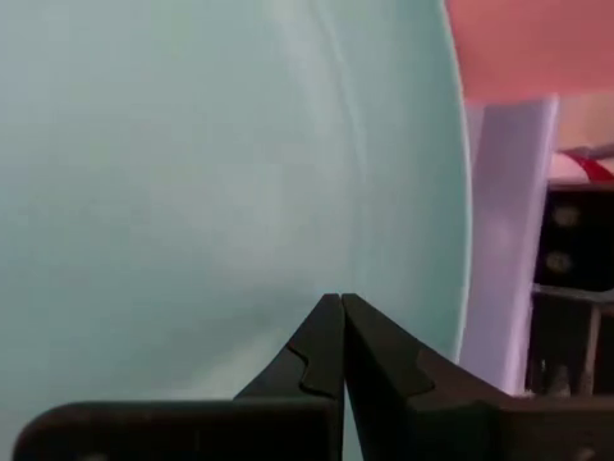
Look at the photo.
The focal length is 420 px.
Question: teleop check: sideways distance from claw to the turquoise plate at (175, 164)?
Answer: It comes to 1.6 inches left.

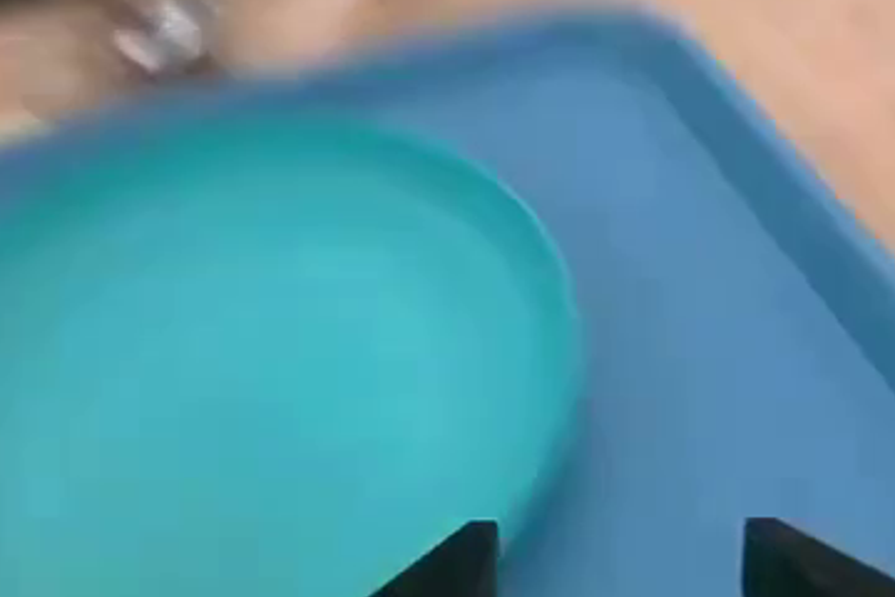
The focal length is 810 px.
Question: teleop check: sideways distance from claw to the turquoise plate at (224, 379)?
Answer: It comes to 5.0 inches left.

